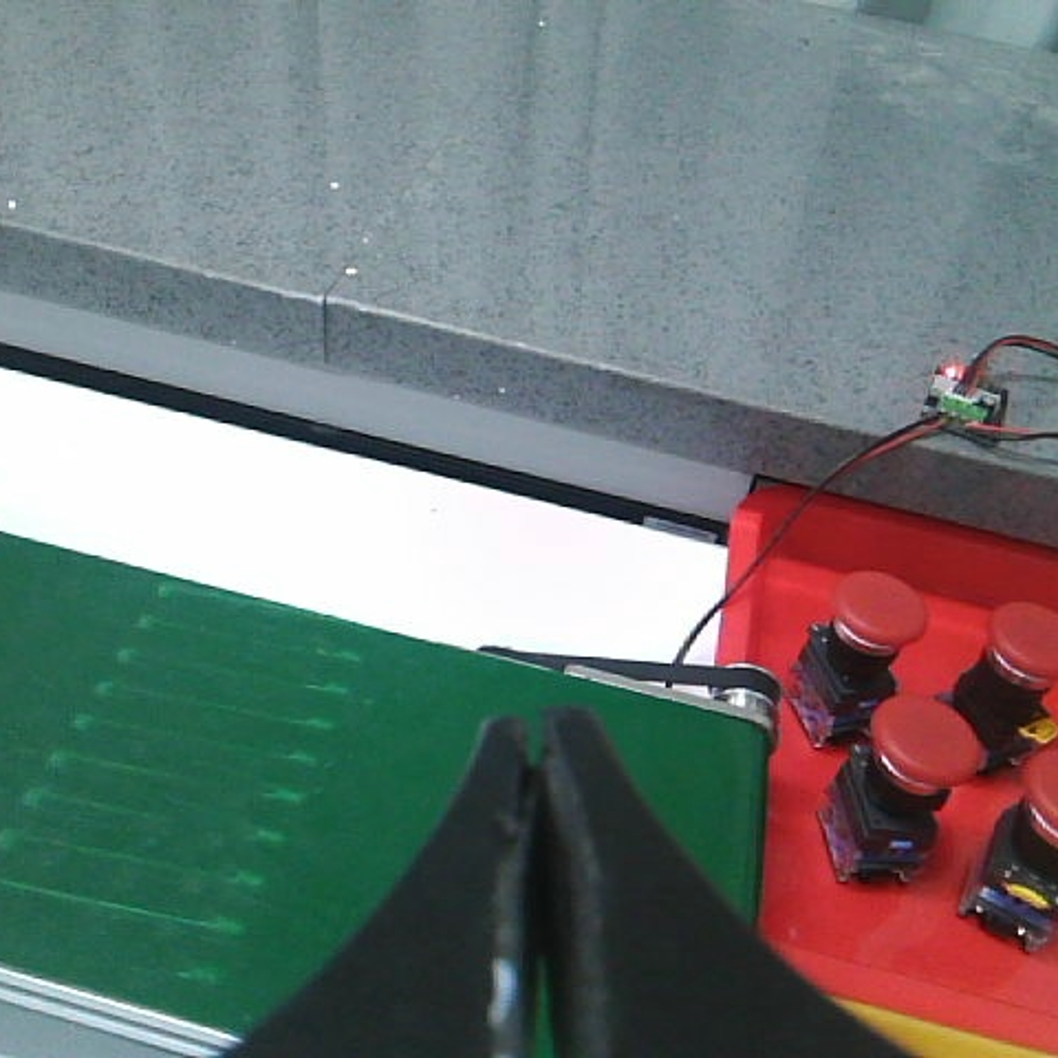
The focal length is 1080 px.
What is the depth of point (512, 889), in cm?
8.0
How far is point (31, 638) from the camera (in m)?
0.378
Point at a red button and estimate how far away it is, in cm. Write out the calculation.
Position in the image: (929, 748)
Edges: (872, 731), (982, 753)
Size in the image = sqrt((982 - 872)^2 + (753 - 731)^2) = 112 px
Actual size ≈ 3.8 cm
Depth = focal length * actual size / size in the image = 1080 * 3.8 / 112 = 36.6 cm
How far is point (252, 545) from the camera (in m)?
0.522
